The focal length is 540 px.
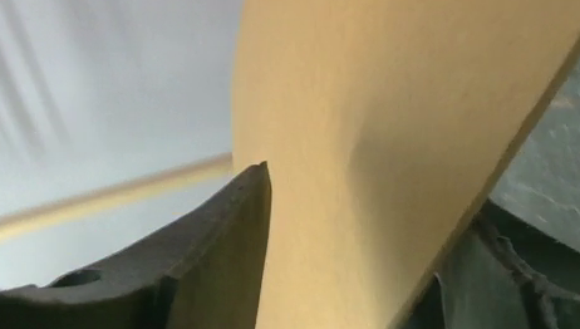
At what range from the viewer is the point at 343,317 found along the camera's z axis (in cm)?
15.6

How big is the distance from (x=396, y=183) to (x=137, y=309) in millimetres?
71

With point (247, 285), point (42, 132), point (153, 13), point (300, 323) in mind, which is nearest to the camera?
point (247, 285)

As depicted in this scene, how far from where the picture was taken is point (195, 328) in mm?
92

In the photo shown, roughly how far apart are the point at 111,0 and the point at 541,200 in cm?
48.9

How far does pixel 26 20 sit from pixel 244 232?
1.896 ft

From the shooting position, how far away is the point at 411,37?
119 millimetres

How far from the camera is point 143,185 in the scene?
1.973ft

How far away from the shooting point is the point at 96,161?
69.8cm

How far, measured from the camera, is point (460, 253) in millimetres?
117

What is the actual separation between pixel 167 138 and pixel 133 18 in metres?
0.155

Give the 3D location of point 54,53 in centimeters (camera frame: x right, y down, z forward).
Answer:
(-26.0, -12.5, 62.8)

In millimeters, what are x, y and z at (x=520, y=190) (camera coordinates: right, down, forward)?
(207, 24, 471)

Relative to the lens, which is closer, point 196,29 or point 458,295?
point 458,295

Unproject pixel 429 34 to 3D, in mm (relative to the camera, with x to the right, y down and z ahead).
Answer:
(30, -28, 112)

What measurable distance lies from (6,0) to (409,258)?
607mm

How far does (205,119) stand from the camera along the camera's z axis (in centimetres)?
69.7

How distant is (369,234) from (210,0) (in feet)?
1.779

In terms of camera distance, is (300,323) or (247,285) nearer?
(247,285)

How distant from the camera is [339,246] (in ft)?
0.521

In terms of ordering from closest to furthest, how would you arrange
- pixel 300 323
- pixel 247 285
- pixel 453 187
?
pixel 453 187
pixel 247 285
pixel 300 323

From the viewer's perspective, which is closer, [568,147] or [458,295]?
[458,295]

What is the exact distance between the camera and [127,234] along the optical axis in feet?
2.397
